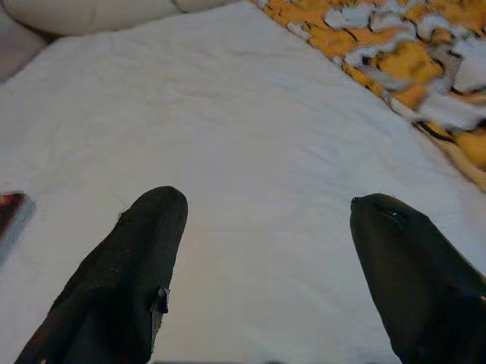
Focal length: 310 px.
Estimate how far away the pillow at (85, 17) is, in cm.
92.0
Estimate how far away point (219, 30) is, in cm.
83.4
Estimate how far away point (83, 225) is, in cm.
35.3
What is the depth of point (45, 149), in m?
0.488
